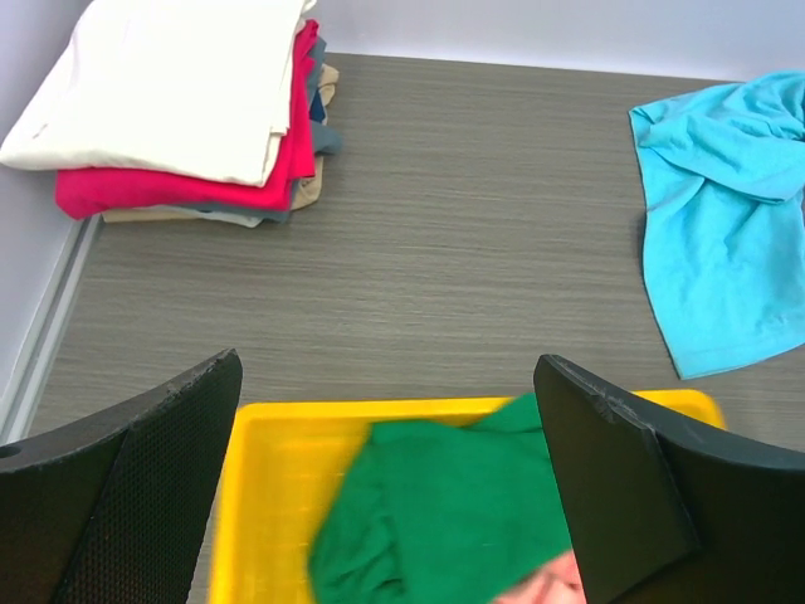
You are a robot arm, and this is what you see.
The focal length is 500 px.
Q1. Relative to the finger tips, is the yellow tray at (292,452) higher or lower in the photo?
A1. lower

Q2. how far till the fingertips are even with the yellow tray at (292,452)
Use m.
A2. 0.085 m

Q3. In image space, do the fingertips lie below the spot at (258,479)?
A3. no

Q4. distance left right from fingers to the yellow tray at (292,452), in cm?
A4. 8.7 cm to the left

